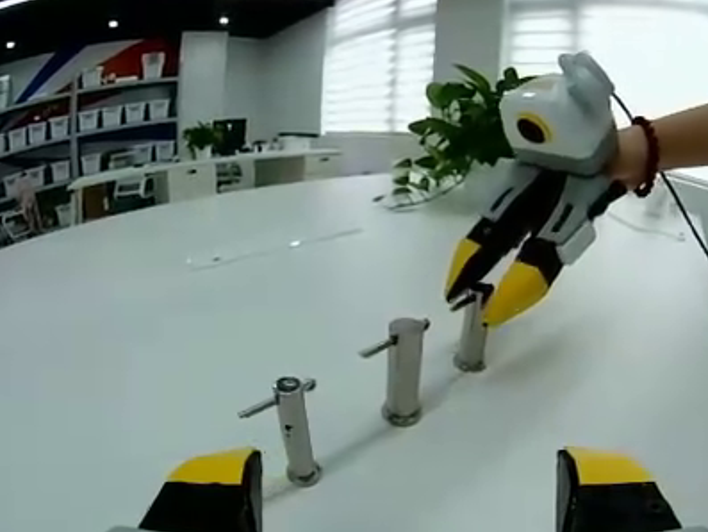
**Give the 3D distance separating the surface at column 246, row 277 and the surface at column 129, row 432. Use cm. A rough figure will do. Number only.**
27

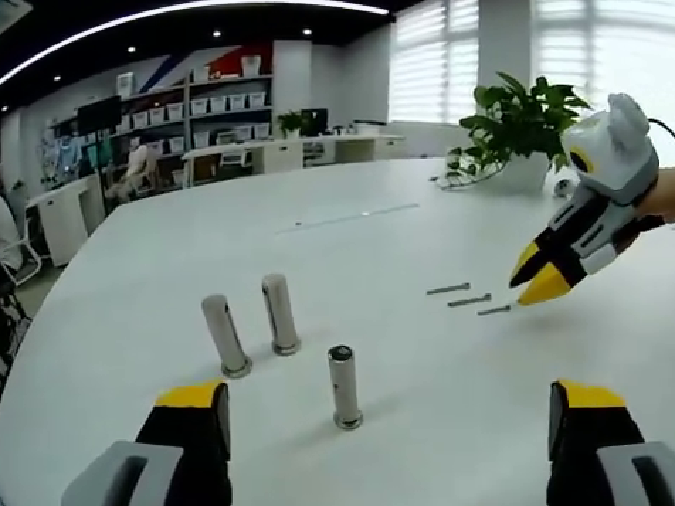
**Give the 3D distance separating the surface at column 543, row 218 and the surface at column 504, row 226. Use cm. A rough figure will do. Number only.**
14

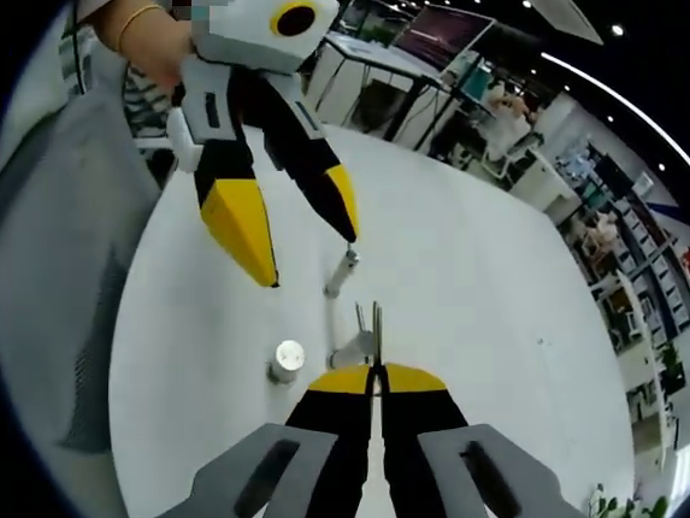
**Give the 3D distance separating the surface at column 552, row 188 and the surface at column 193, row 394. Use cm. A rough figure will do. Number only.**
375

